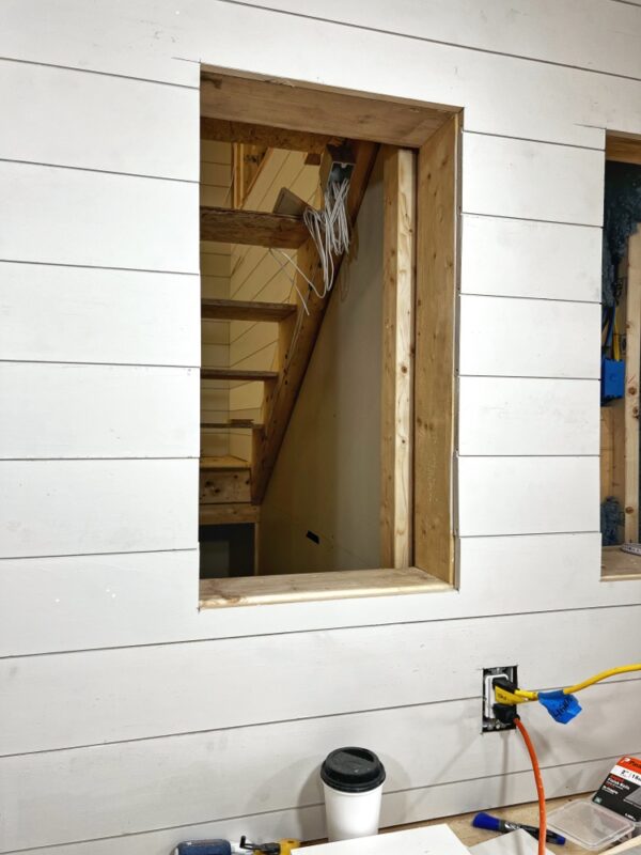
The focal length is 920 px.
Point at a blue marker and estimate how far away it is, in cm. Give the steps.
Pixel: (513, 827)
Edges: (473, 819), (564, 840)
Size in pixels = √((564 − 473)² + (840 − 819)²) = 93 px
Actual size ≈ 13.7 cm
Distance = focal length × actual size ÷ size in pixels = 920 × 13.7 ÷ 93 = 135.5 cm
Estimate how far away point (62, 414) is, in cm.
121.7
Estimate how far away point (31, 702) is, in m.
1.21
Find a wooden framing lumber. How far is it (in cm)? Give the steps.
Pixel: (437, 350)
Edges: (434, 574), (450, 119)
Size in pixels = √((450 − 434)² + (574 − 119)²) = 455 px
Actual size ≈ 71.7 cm
Distance = focal length × actual size ÷ size in pixels = 920 × 71.7 ÷ 455 = 145.0 cm
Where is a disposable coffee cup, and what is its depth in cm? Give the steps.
Pixel: (352, 793)
Edges: (349, 839), (354, 748)
Size in pixels = √((354 − 349)² + (839 − 748)²) = 91 px
Actual size ≈ 12.2 cm
Distance = focal length × actual size ÷ size in pixels = 920 × 12.2 ÷ 91 = 123.3 cm
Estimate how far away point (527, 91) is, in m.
1.42
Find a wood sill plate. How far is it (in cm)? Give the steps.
Pixel: (315, 587)
Edges: (200, 593), (450, 585)
Size in pixels = √((450 − 200)² + (593 − 585)²) = 250 px
Actual size ≈ 37.0 cm
Distance = focal length × actual size ÷ size in pixels = 920 × 37.0 ÷ 250 = 136.2 cm
